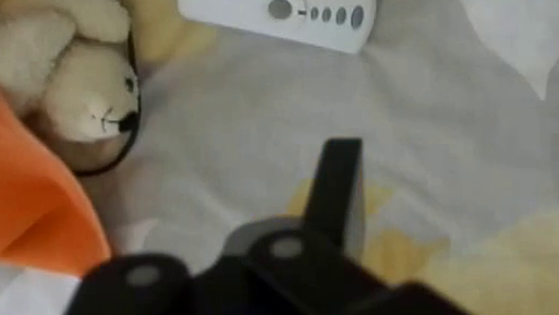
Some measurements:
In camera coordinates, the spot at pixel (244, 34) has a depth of 566 millimeters.
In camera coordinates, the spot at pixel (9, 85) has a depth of 520 millimeters.
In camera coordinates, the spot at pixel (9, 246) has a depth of 608 millimeters.
